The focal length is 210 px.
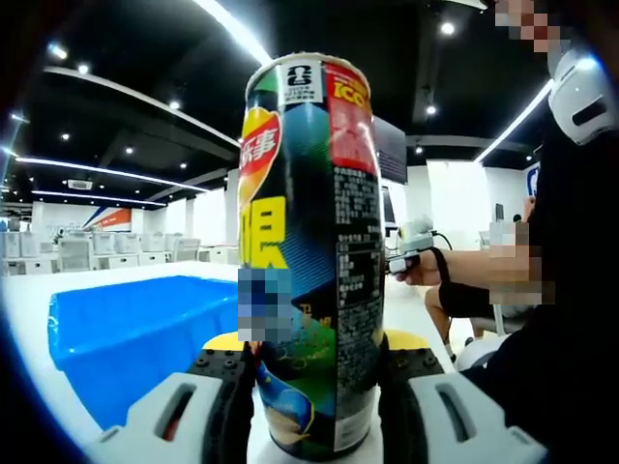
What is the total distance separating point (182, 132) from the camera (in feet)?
8.918

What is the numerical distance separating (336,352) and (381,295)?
0.028 metres

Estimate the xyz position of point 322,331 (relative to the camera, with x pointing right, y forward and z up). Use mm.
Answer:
(2, 62, -31)

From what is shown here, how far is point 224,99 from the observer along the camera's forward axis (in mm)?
2209

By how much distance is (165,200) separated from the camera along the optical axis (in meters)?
5.365

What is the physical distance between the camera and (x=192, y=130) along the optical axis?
2763 millimetres

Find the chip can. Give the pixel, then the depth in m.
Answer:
(309, 193), 0.062 m

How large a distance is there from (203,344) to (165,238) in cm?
269.4

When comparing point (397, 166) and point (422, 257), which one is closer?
point (422, 257)

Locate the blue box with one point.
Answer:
(135, 329)

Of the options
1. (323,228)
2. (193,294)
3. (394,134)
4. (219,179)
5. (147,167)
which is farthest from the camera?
(219,179)

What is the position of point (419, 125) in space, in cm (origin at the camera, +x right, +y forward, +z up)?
(185.0, 293.4, 198.3)

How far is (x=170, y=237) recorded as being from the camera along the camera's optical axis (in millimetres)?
2156

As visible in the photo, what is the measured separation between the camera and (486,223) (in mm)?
3238

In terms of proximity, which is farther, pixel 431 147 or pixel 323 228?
pixel 431 147

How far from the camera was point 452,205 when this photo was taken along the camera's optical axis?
3.636 m

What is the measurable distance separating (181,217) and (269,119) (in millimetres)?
6868

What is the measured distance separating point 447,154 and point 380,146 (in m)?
3.886

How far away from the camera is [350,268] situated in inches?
2.51
